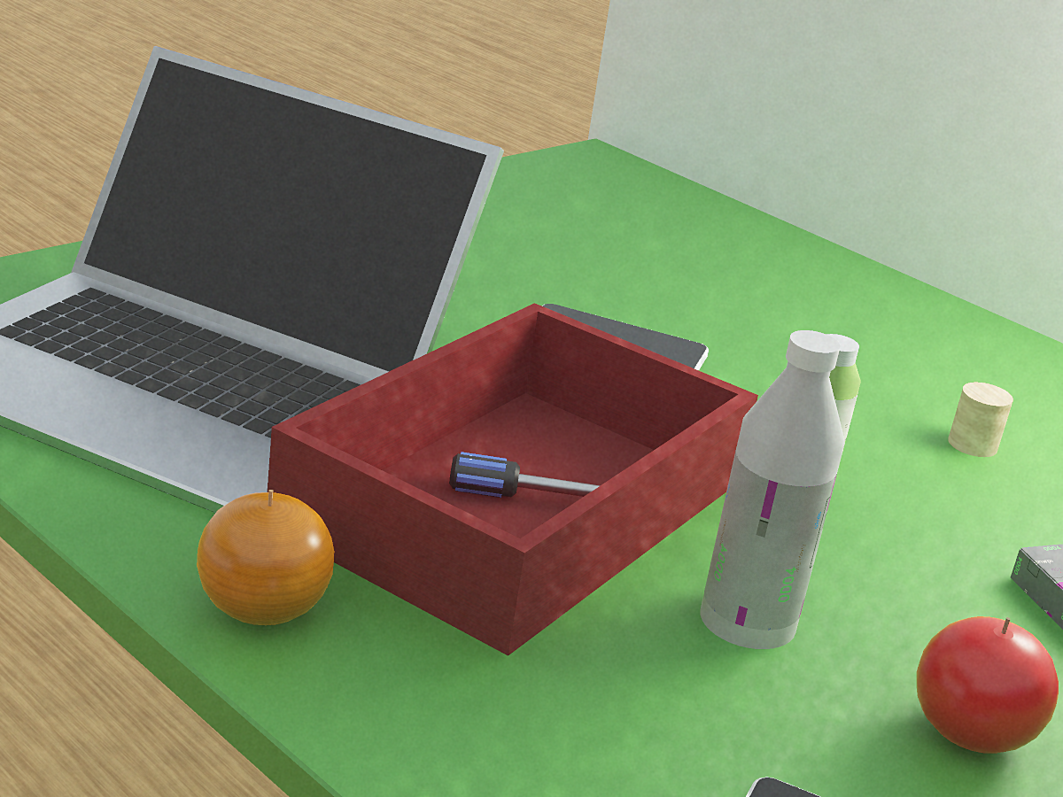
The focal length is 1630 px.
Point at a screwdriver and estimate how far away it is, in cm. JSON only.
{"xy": [504, 478], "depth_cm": 113.3}
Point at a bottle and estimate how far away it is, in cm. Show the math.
Pixel: (776, 501)
Edge pixels: (743, 647), (816, 332)
Span in pixels = √((816 - 743)² + (647 - 332)²) = 323 px
Actual span ≈ 20.9 cm
Depth = focal length × actual span / span in pixels = 1630 × 20.9 / 323 = 105.5 cm
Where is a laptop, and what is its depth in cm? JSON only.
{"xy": [238, 276], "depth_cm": 130.8}
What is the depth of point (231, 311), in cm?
130.6
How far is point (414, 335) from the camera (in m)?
1.254
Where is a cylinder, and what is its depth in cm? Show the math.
Pixel: (980, 419)
Edge pixels: (970, 454), (990, 384)
Span in pixels = √((990 - 970)² + (454 - 384)²) = 73 px
Actual span ≈ 6.0 cm
Depth = focal length × actual span / span in pixels = 1630 × 6.0 / 73 = 134.0 cm
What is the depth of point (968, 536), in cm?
119.6
